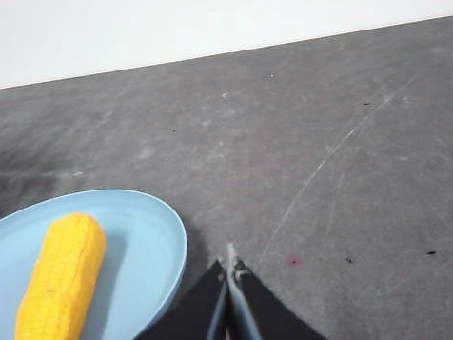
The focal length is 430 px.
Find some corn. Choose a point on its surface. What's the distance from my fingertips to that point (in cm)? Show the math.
Where the fingertips would meet: pixel (228, 269), depth ≈ 13.4 cm
Corn: pixel (63, 282), depth ≈ 26.7 cm
Ahead = object depth - fingertip depth = 26.7 - 13.4 = 13.3 cm
Right of the fingertips ≈ -10.3 cm
Down from the fingertips ≈ 3.4 cm
Distance = √(ahead² + right² + down²) = √(13.3² + (-10.3)² + 3.4²) = 17.2 cm
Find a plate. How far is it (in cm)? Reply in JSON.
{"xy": [150, 246], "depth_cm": 33.3}
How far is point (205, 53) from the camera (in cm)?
74.5
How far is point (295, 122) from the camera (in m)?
0.47
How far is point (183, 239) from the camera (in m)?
0.30
